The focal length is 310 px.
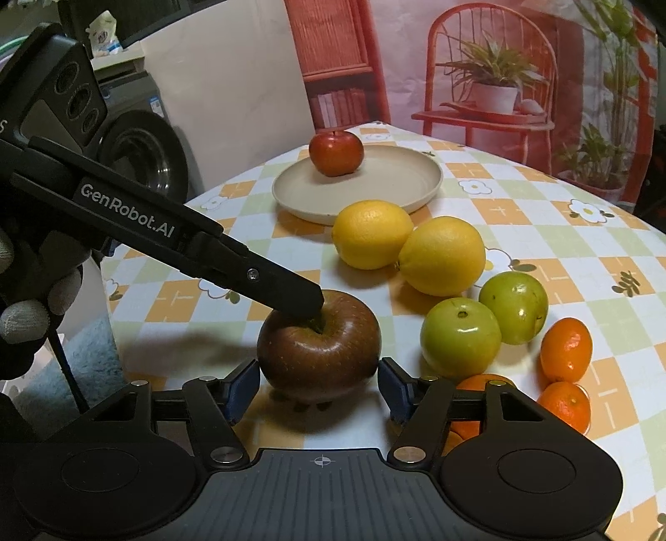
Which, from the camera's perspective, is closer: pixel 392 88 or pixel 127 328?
pixel 127 328

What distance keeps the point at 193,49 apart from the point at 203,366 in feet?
4.061

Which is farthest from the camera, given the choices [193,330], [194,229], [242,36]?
[242,36]

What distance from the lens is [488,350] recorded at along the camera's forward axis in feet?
0.471

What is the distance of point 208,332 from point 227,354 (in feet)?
0.107

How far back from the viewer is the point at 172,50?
845 mm

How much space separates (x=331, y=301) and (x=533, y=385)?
13.9cm

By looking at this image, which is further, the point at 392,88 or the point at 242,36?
the point at 242,36

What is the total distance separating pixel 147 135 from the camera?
3.046ft

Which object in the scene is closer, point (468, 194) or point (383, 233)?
point (383, 233)

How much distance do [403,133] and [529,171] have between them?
9.86 inches

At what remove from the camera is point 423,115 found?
722 millimetres

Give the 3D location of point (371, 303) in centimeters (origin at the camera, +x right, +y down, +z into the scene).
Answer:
(3.9, 0.9, 22.8)

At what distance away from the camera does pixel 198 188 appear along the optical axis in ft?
4.308

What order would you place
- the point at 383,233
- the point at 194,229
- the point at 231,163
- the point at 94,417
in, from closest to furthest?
the point at 94,417
the point at 194,229
the point at 383,233
the point at 231,163

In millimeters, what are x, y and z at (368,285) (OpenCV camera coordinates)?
(39, -4, 242)

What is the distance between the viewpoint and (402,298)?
226mm

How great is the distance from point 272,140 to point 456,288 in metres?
1.130

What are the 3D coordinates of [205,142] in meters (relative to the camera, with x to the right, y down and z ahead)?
(-0.480, -0.626, 1.139)

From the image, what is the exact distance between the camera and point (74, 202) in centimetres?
6.9

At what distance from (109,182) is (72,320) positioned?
3.271 ft

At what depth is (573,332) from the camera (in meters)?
0.136

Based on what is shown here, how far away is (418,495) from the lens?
4.5 centimetres
